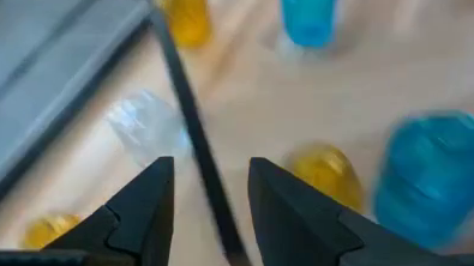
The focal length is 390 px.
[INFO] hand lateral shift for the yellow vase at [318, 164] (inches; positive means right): 2.7
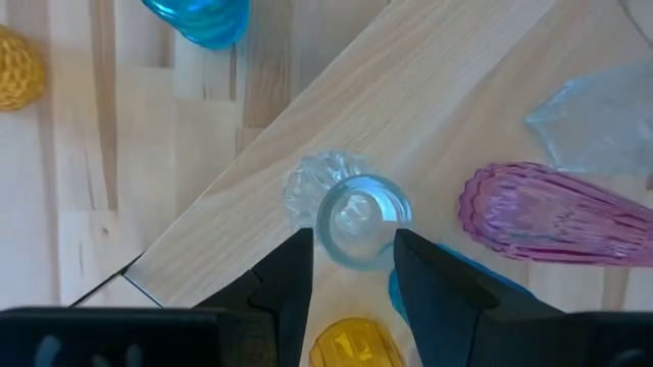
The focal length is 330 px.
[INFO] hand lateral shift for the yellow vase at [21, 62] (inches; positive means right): -8.6
